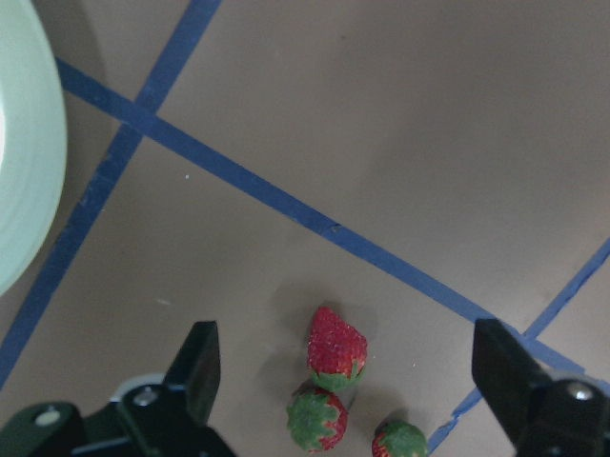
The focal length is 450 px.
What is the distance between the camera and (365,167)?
8.13 inches

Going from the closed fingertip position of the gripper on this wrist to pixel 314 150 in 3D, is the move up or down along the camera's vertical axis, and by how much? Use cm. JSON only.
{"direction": "up", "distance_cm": 7.3}

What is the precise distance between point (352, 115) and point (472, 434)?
216mm

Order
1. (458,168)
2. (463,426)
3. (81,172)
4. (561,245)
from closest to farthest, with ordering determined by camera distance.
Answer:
(81,172), (458,168), (561,245), (463,426)

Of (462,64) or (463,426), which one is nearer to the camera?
(462,64)

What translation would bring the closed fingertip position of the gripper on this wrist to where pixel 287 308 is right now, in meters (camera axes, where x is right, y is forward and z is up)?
(-0.024, 0.069, -0.003)

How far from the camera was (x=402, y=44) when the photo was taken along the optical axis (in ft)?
0.62

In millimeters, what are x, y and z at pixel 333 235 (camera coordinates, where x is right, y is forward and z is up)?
(10, 217, -4)

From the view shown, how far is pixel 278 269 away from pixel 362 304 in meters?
0.05

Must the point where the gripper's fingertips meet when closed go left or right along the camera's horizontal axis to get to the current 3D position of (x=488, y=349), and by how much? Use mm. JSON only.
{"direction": "right", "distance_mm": 41}

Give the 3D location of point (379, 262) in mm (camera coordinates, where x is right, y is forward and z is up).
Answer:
(34, 226, -18)

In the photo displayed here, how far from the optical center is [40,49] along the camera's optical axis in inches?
5.89

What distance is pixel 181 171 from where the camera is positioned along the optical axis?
0.640 ft

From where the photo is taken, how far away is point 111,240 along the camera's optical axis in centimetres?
20.1

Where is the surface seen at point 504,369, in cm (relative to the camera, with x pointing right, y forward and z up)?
(5.2, 12.1, -3.9)

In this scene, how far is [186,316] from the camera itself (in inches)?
8.71

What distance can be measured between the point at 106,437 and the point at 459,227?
18.1 cm

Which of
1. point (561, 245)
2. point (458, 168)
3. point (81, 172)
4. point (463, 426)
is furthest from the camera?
point (463, 426)

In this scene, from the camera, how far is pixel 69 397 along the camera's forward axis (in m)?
0.23

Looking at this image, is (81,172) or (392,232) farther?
(392,232)

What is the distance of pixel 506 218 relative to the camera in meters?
0.23

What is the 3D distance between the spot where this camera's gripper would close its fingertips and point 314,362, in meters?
0.06

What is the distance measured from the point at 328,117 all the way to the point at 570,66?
0.11 metres

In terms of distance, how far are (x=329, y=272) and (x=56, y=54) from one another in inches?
5.86

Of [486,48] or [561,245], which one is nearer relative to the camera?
[486,48]

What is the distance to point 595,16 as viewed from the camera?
196mm

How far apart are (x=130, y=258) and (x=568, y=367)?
0.26 metres
